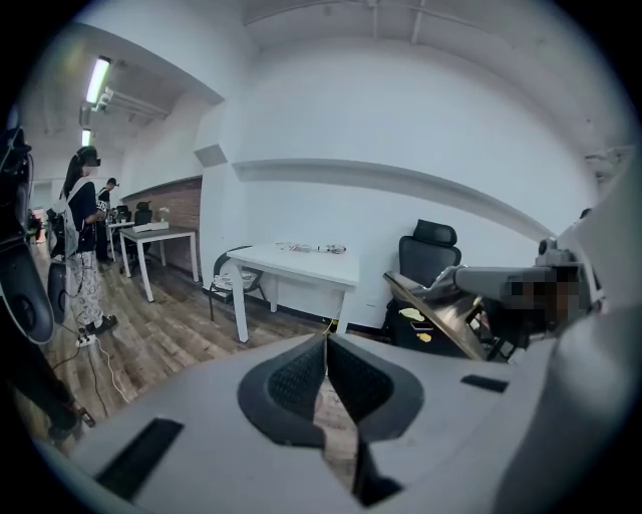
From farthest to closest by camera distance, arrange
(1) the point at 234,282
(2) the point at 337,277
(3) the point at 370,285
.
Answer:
1. (3) the point at 370,285
2. (1) the point at 234,282
3. (2) the point at 337,277

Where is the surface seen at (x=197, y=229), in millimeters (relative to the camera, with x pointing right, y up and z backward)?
(-1704, 381, -1702)

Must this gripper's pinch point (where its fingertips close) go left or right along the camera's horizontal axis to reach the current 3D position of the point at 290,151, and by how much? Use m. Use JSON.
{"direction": "left", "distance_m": 0.265}

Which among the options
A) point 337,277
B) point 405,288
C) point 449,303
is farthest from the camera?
point 337,277

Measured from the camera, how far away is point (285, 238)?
140.2cm

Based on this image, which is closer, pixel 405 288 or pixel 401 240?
pixel 405 288

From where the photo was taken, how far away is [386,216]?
115.5 centimetres

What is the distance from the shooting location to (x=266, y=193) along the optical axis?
1.352 metres

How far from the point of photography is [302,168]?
1.223 m

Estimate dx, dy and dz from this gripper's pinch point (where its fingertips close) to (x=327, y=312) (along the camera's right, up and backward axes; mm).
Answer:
(45, -502, -1349)

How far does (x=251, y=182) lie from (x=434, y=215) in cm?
173.0

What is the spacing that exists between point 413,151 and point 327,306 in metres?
1.513

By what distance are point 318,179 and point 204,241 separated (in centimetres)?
140.2

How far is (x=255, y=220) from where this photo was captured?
56.64 inches

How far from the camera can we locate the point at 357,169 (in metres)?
1.124

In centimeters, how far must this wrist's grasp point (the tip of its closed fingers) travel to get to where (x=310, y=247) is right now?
108.9

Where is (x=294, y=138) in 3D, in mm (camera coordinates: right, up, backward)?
(-225, 970, -1032)

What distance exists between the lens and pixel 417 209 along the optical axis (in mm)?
1082

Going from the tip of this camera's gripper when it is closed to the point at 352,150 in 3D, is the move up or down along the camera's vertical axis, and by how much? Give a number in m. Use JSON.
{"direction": "up", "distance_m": 0.841}

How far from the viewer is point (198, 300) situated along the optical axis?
4.768 feet

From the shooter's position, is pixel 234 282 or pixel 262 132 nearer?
pixel 234 282

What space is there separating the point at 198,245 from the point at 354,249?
206.1cm

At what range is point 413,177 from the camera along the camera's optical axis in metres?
1.021

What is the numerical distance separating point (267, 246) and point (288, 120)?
1.092 metres

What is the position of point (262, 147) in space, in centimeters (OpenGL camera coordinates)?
(-52.5, 96.8, -110.4)

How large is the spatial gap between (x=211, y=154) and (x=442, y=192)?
6.972ft
